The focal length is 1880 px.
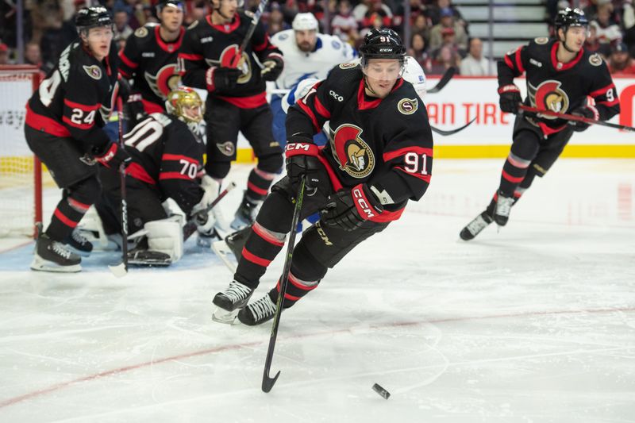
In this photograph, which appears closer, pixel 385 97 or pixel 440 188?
pixel 385 97

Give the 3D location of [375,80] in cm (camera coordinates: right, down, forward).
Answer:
(16, -37, 526)

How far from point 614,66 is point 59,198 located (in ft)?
20.6

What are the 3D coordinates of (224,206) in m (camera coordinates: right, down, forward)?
(-0.55, -0.03, 11.05)

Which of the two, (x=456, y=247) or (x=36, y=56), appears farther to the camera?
(x=36, y=56)

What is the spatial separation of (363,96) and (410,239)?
3781mm

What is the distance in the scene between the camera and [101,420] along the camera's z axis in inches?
169

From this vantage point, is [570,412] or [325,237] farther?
[325,237]

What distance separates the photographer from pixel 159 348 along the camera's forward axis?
17.9 feet

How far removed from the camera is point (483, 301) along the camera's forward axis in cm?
668

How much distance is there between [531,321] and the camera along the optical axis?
6.13 meters

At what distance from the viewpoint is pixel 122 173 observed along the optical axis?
24.5 feet

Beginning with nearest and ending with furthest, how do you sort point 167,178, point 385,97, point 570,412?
point 570,412 → point 385,97 → point 167,178

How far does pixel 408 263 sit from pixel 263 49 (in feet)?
5.95

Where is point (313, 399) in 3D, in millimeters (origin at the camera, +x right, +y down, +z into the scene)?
(-9, 462, 4602)

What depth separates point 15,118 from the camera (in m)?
9.85

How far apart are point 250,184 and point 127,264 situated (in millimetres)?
1752

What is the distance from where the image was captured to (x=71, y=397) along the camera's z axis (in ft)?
15.2

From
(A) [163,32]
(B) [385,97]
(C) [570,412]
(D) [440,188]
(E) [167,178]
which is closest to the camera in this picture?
(C) [570,412]

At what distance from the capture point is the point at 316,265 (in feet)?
18.5

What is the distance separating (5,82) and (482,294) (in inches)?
140

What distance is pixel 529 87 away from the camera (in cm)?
917

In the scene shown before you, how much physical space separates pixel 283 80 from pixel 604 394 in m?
6.05
